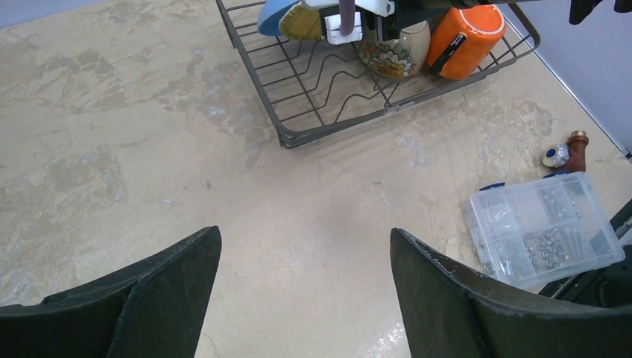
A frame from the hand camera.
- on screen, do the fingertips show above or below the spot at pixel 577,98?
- Below.
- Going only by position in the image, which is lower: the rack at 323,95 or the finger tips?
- The finger tips.
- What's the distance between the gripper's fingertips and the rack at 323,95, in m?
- 0.371 meters.
